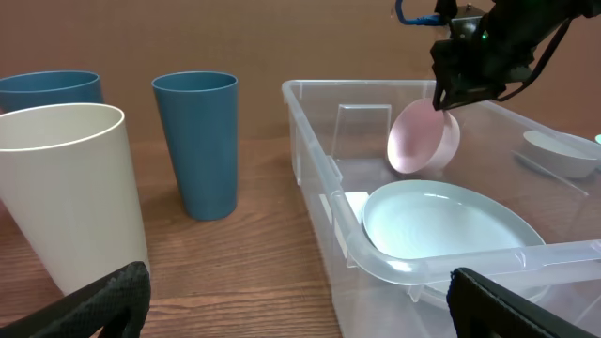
Find the left/right offset of the container at x=319, y=178 relative to the tips of the gripper. Answer: right by 1.4 cm
From this vantage point, how far off is the container at x=319, y=178? Answer: ~23.5 cm
